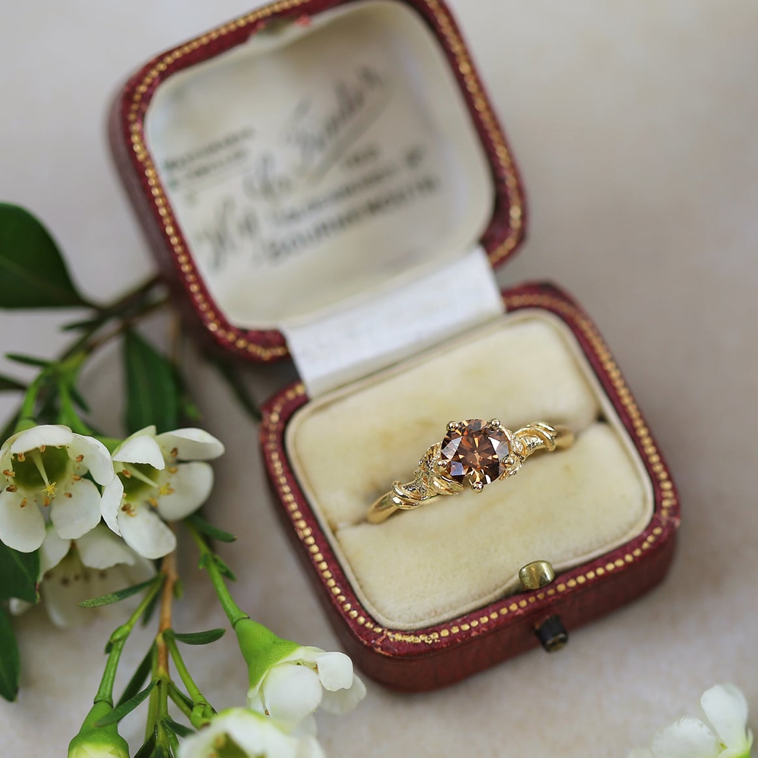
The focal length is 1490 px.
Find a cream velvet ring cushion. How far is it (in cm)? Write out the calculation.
Pixel: (469, 522)
Edge pixels: (316, 513), (621, 425)
Size in pixels = sqrt((621 - 316)**2 + (513 - 425)**2) = 317 px
Actual size ~ 3.4 cm
Distance = focal length * actual size / size in pixels = 1490 * 3.4 / 317 = 16.0 cm
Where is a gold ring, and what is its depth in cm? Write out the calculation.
Pixel: (469, 462)
Edge pixels: (367, 511), (565, 427)
Size in pixels = sqrt((565 - 367)**2 + (511 - 427)**2) = 215 px
Actual size ~ 2.2 cm
Distance = focal length * actual size / size in pixels = 1490 * 2.2 / 215 = 15.2 cm
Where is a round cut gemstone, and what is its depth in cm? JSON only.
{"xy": [475, 452], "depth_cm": 15.0}
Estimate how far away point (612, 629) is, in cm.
17.0
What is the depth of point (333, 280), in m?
0.179
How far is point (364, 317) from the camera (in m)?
0.169
